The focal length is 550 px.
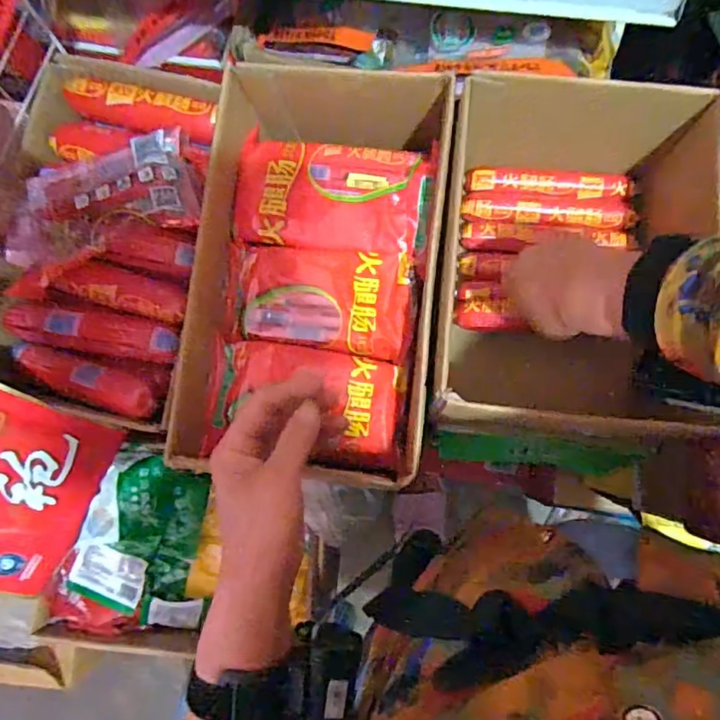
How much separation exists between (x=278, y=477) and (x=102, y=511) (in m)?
0.47

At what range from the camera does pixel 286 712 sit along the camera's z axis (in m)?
0.33

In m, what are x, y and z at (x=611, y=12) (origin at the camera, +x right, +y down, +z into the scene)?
(0.210, -0.290, 0.463)

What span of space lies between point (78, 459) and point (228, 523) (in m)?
0.27

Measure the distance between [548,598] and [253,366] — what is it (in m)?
0.31

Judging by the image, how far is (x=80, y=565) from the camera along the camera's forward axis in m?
0.72

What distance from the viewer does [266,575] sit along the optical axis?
1.086 ft

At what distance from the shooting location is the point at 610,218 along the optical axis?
1.779ft

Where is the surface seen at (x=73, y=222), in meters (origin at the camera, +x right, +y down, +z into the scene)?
(-0.261, -0.125, 0.505)

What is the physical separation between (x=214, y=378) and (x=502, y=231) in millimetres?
310

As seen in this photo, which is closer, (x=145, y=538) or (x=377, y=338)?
(x=377, y=338)

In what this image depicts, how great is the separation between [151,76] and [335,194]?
233mm

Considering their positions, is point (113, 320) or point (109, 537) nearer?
point (113, 320)

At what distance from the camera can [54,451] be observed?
19.98 inches

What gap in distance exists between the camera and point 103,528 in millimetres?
714

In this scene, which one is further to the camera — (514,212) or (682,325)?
(514,212)

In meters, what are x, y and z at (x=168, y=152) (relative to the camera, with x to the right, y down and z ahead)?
(-0.179, -0.195, 0.520)

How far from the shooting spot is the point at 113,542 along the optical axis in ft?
2.35

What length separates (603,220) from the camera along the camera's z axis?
0.54 metres

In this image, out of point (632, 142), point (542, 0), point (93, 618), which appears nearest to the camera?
point (542, 0)

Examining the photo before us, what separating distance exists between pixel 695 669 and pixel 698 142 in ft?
1.36

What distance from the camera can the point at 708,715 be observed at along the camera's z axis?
0.609ft

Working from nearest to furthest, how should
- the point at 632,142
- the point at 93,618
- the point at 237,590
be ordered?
the point at 237,590 < the point at 632,142 < the point at 93,618
